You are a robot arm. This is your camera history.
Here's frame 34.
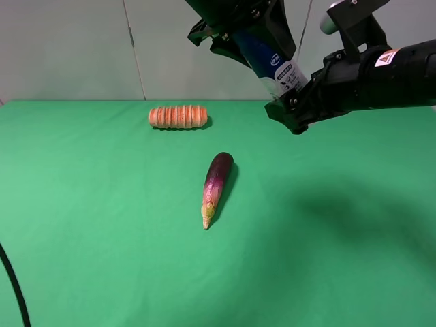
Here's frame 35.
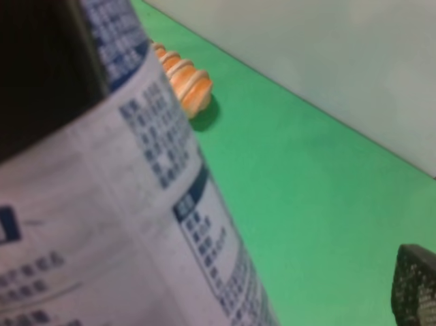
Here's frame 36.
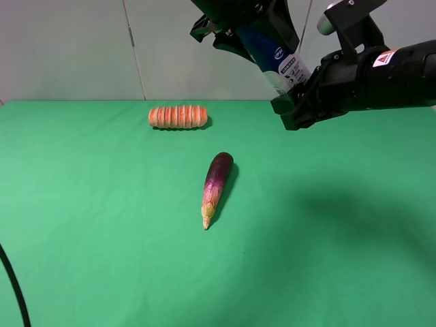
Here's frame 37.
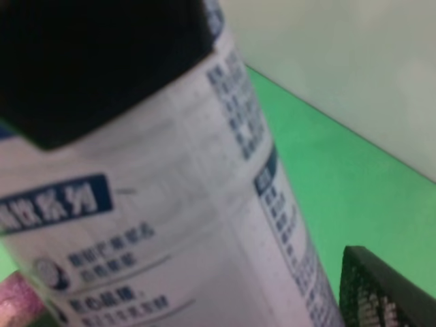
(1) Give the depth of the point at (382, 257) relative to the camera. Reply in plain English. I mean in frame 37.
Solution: It's roughly 0.38 metres from the lens.
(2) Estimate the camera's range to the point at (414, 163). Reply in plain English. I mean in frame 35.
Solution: Approximately 0.45 metres.
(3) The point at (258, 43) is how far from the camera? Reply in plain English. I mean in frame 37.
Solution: 0.50 metres, roughly.
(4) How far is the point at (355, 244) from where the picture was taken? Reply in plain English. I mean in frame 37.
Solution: I'd say 0.38 metres.
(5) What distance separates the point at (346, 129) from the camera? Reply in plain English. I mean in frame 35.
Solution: I'd estimate 0.46 metres.
